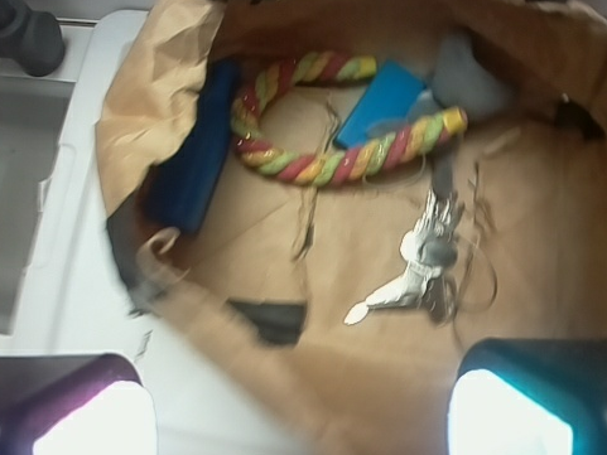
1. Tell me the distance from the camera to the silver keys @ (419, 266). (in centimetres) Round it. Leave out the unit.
25
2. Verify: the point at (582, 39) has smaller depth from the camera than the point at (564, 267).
Yes
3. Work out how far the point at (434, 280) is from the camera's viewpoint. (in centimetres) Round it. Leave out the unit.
25
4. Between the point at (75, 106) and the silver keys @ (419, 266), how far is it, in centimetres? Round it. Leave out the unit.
25
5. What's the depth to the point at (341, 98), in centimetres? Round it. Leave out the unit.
27
